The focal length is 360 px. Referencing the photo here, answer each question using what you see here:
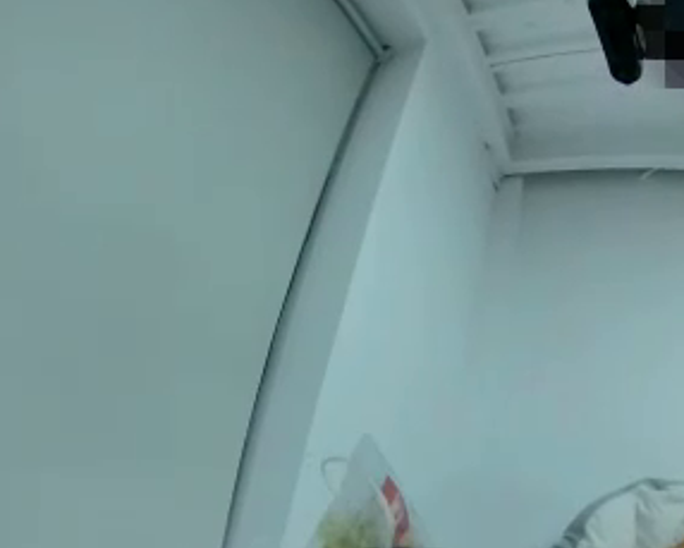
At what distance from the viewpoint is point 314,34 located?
1.226 m

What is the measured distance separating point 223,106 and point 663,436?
6.422 ft

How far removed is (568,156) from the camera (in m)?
1.743

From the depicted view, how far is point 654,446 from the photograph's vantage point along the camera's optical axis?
41.47 inches

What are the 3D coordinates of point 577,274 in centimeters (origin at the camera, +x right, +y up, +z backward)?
(115.7, 4.4, -159.5)

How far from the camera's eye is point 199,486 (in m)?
0.803

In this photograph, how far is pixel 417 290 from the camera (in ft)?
4.184

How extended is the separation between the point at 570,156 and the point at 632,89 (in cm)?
46.6

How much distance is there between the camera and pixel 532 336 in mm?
1583

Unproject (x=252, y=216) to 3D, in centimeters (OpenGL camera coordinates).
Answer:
(-24.8, 16.3, -101.4)

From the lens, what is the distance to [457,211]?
1.569 metres

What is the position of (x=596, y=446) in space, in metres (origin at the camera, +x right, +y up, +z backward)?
(1.085, -0.686, -1.189)

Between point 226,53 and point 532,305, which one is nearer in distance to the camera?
point 226,53

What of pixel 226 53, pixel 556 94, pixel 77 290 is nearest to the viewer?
pixel 77 290

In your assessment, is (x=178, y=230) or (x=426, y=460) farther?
(x=426, y=460)

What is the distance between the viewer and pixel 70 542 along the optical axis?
21.40 inches

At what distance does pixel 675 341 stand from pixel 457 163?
125.6cm

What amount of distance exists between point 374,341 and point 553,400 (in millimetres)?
977

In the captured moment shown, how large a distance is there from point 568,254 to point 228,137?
63.92 inches

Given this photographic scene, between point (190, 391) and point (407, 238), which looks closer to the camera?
point (190, 391)

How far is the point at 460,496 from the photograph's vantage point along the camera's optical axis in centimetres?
139.6

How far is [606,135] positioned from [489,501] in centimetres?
198.3

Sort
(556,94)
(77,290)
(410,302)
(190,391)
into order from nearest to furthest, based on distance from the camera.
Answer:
(77,290), (190,391), (410,302), (556,94)
